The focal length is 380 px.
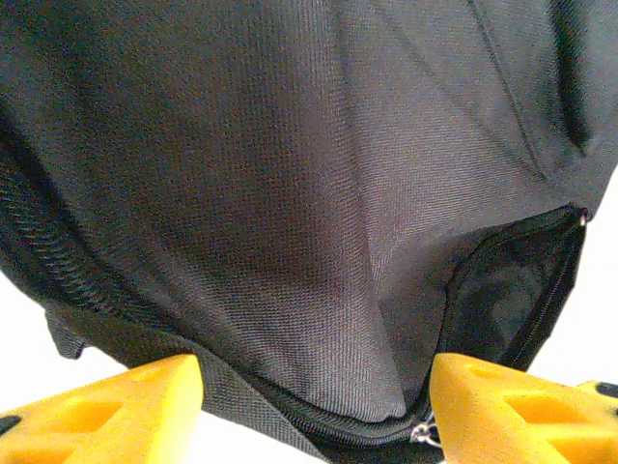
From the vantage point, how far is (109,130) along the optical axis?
3.51 inches

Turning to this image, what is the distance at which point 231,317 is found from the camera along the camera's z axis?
3.84 inches

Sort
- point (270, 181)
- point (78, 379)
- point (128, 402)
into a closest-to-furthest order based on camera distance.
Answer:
point (128, 402)
point (270, 181)
point (78, 379)

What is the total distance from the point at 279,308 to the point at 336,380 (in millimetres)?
30

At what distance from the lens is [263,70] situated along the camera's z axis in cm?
8.1

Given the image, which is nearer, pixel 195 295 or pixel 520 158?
pixel 195 295

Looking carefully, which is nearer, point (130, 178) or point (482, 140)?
point (130, 178)

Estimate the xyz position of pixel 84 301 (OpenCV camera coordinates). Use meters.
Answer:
(-0.052, 0.016, 0.087)

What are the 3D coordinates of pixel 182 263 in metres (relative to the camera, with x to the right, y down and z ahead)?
(-0.032, 0.008, 0.096)

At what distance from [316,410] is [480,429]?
0.056 m

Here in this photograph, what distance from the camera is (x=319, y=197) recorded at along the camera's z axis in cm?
9.3

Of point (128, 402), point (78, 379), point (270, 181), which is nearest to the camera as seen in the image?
point (128, 402)

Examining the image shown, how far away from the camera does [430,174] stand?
0.487 feet

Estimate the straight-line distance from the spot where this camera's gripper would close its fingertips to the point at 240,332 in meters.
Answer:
0.022

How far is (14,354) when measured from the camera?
0.590ft

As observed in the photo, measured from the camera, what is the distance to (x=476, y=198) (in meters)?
0.166

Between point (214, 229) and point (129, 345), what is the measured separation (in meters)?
0.033

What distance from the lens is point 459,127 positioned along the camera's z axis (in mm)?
151

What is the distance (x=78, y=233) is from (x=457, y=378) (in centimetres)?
9.2

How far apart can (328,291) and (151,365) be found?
4.6 centimetres

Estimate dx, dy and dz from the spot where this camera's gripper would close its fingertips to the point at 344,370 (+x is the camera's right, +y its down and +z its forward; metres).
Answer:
(0.008, 0.006, 0.017)

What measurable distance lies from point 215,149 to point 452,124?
4.01 inches

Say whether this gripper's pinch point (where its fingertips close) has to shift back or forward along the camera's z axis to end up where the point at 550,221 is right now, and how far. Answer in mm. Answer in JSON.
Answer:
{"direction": "forward", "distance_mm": 121}

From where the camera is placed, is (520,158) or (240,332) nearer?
(240,332)

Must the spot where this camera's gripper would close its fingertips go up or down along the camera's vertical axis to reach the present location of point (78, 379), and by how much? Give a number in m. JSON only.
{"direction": "down", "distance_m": 0.043}

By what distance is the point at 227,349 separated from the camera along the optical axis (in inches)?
3.88

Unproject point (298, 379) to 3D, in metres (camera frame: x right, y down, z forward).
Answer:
(-0.003, 0.042, 0.106)
